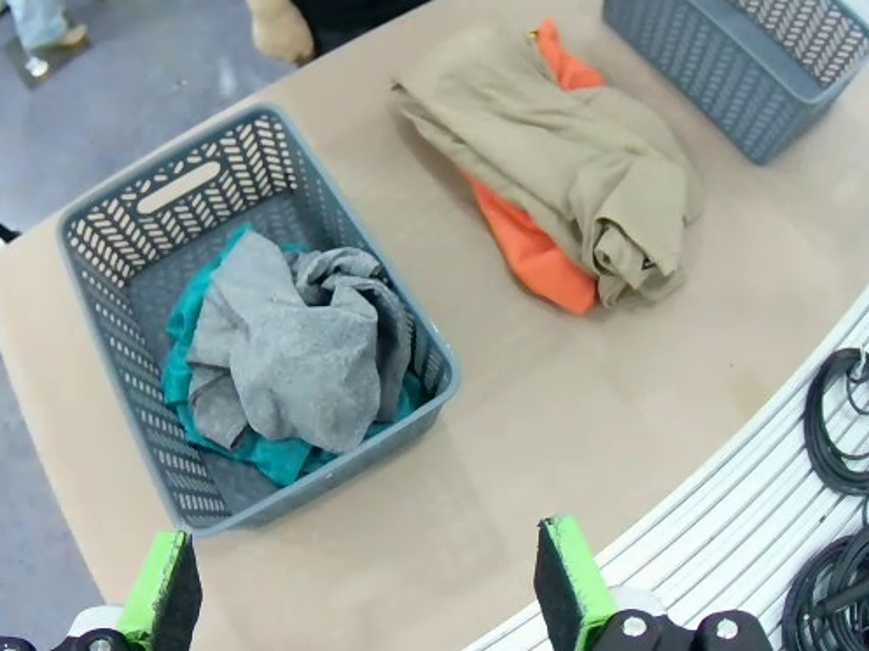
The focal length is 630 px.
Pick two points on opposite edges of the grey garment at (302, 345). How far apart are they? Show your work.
Actual size ≈ 14.6 cm
Endpoints: (276, 437), (328, 258)
Size in pixels = √((328 - 276)² + (437 - 258)²) = 186 px
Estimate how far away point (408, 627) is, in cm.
48.1
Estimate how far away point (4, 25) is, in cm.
210.8
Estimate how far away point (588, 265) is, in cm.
49.0
